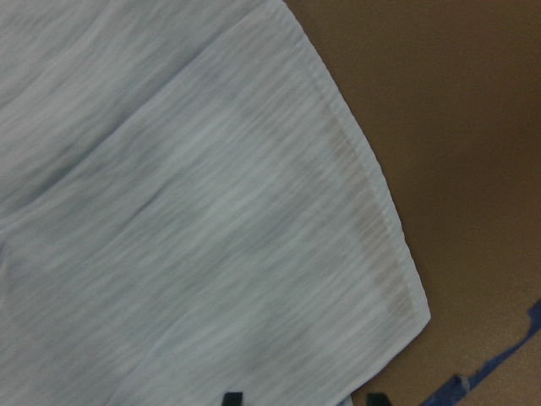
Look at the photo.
### How far away from the viewer does the surface at (122, 31) sit?
[A] 0.170 m
[B] 0.948 m
[C] 0.534 m
[D] 0.301 m
A

### I want to know how far the surface at (438, 275) is from the camera.
[A] 0.099 m
[B] 0.171 m
B

### Would the surface at (265, 143) be more than 0.29 m from the camera in this shot?
[A] No
[B] Yes
A

### What's the camera depth reading for the surface at (220, 253)?
[A] 0.620 m
[B] 0.167 m
[C] 0.322 m
[D] 1.195 m
B

